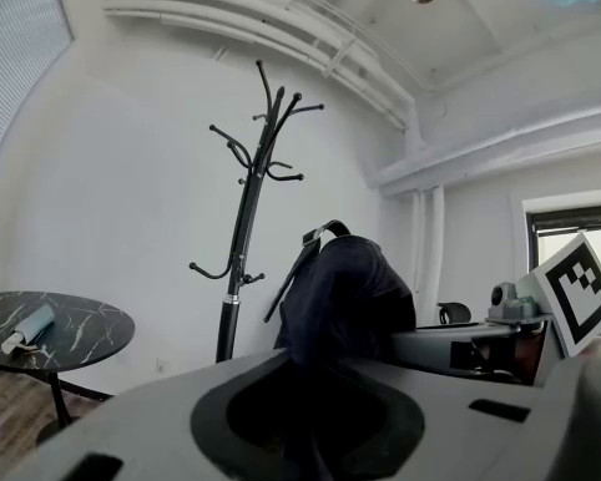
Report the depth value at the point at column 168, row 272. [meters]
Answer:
It's about 0.928 meters away.
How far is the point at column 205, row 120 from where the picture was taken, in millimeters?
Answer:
It's 1090 millimeters away.
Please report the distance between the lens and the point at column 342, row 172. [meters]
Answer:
1.554 meters, roughly.
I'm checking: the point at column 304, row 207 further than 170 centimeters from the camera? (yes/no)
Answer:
no
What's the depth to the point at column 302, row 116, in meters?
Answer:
The point at column 302, row 116 sits about 1.432 meters away.
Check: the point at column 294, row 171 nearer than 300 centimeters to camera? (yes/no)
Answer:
yes
